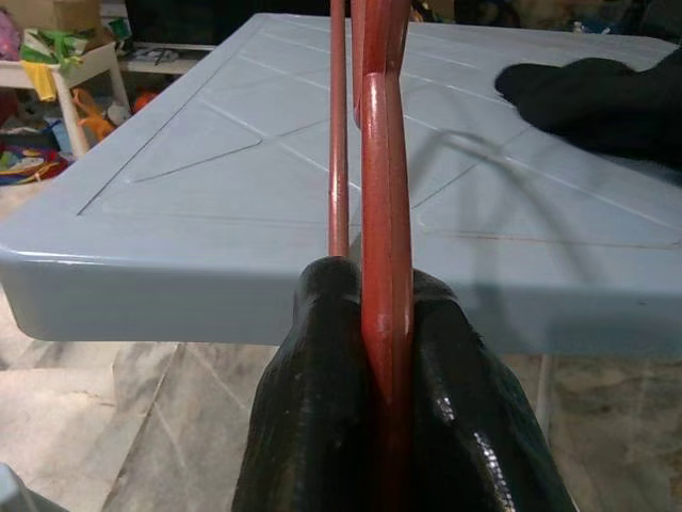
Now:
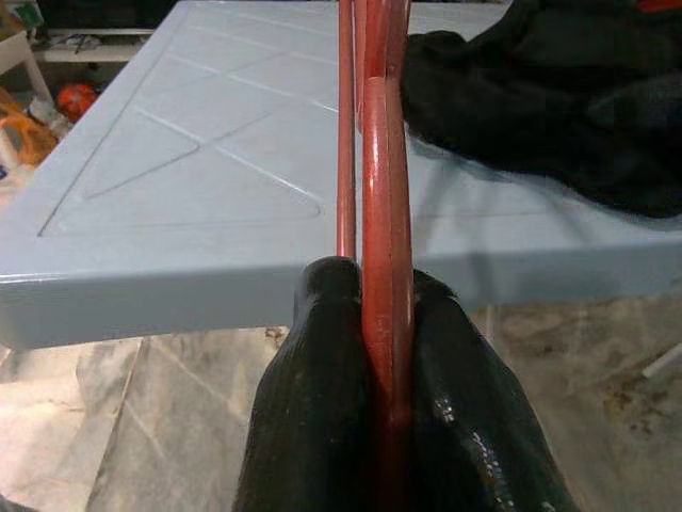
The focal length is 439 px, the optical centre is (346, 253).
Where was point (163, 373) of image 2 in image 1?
[195, 379]
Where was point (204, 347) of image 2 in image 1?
[238, 358]
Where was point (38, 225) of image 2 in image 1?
[81, 204]
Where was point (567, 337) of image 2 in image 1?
[629, 397]
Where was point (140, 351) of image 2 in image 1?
[175, 354]
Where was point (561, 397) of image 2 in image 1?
[617, 465]
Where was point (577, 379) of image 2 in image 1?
[637, 447]
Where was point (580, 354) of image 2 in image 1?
[642, 419]
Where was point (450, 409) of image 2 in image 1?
on the gripper
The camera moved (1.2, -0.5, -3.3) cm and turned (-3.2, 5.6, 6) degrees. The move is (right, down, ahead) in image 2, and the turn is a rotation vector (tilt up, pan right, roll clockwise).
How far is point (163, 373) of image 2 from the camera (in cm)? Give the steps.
Same point in image 1: (195, 379)
Lens distortion: small
With the camera's turn undone = (195, 379) rotated by (3.2, -5.6, -6) degrees = (161, 375)
Parallax in x = 161 - 163 = -2 px, too small to triangulate
Depth by eye ≈ 104.1 cm
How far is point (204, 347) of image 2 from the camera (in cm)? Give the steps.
Same point in image 1: (238, 358)
Lens distortion: small
With the camera's turn undone = (238, 358) rotated by (3.2, -5.6, -6) degrees = (204, 348)
Parallax in y = 348 - 347 = 1 px, too small to triangulate
Depth by eye ≈ 110.1 cm
